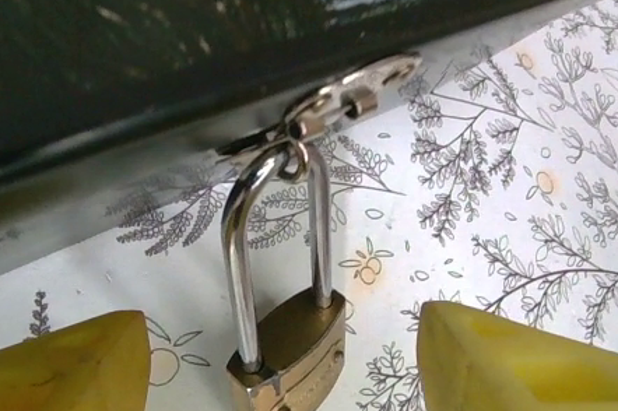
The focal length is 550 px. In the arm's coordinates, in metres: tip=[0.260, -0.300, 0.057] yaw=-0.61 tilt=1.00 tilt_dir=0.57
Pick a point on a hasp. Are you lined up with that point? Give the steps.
Hasp: pixel (341, 97)
Spot straight below the gripper: (247, 339)
Gap right in the image ≈ -0.012 m (measured in the arm's xy plane; from this camera angle, the point appears right of the landing spot)
Gap up in the image ≈ 0.024 m
Image right, in the arm's axes = (cos(yaw), sin(yaw)) = (cos(-0.61), sin(-0.61)) = (0.820, -0.573)
Image up, in the arm's axes = (-sin(yaw), cos(yaw)) = (0.573, 0.820)
Move = gap right × image right + gap up × image up = -0.012 × (0.820, -0.573) + 0.024 × (0.573, 0.820) = (0.004, 0.027) m
Target = tip + move = (0.260, -0.300) + (0.004, 0.027) = (0.264, -0.273) m
Length of the move = √(0.004² + 0.027²) = 0.027 m
Lined up (within 0.02 m)? 0.027 ≥ 0.02, so no
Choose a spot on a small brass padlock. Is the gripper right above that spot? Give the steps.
Small brass padlock: pixel (290, 364)
Spot straight below the gripper: (247, 339)
Gap right in the image ≈ 0.011 m
Gap up in the image ≈ -0.005 m
Image right, in the arm's axes = (cos(yaw), sin(yaw)) = (cos(-0.61), sin(-0.61)) = (0.820, -0.573)
Image up, in the arm's axes = (-sin(yaw), cos(yaw)) = (0.573, 0.820)
Move = gap right × image right + gap up × image up = 0.011 × (0.820, -0.573) + (-0.005) × (0.573, 0.820) = (0.006, -0.010) m
Target = tip + move = (0.260, -0.300) + (0.006, -0.010) = (0.266, -0.310) m
Length of the move = √(0.006² + (-0.010)²) = 0.012 m
Lined up (within 0.02 m)? 0.012 < 0.02, so yes
